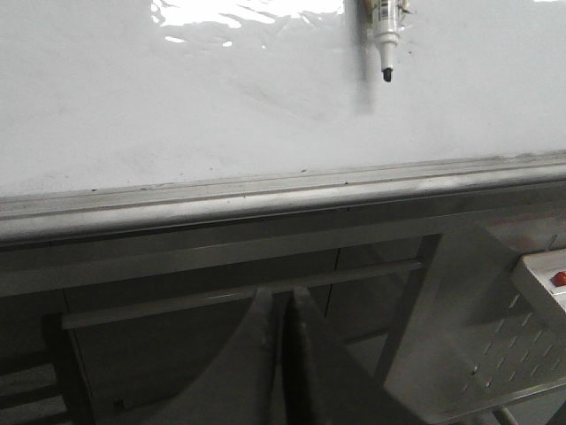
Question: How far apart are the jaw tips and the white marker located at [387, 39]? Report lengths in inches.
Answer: The fingertips are 7.8 inches from the white marker located at [387, 39].

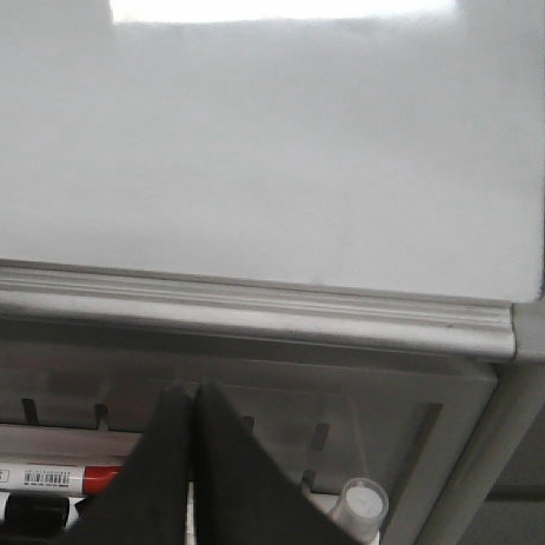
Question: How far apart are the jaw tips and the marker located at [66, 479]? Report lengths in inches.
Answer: The fingertips are 8.8 inches from the marker located at [66, 479].

